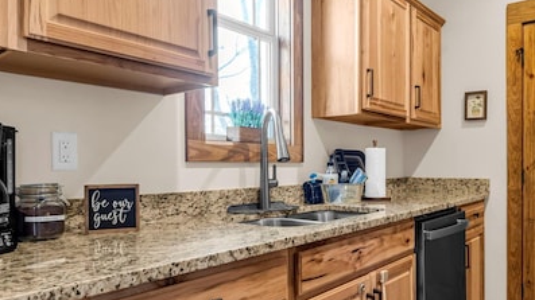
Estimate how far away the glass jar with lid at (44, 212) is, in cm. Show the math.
Edge pixels: (41, 183), (41, 240)
True span ≈ 16.6 cm
Span in the image = 240 − 183 = 57 px
Focal length ≈ 430 px
Depth = focal length × true span ÷ span in the image = 430 × 16.6 ÷ 57 = 125.2 cm
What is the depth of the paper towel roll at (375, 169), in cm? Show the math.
Edge pixels: (375, 145), (375, 199)
True span ≈ 32.6 cm
Span in the image = 199 − 145 = 54 px
Depth = focal length × true span ÷ span in the image = 430 × 32.6 ÷ 54 = 259.6 cm
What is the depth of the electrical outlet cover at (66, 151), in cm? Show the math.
Edge pixels: (64, 132), (64, 170)
True span ≈ 12.3 cm
Span in the image = 170 − 132 = 38 px
Depth = focal length × true span ÷ span in the image = 430 × 12.3 ÷ 38 = 139.2 cm
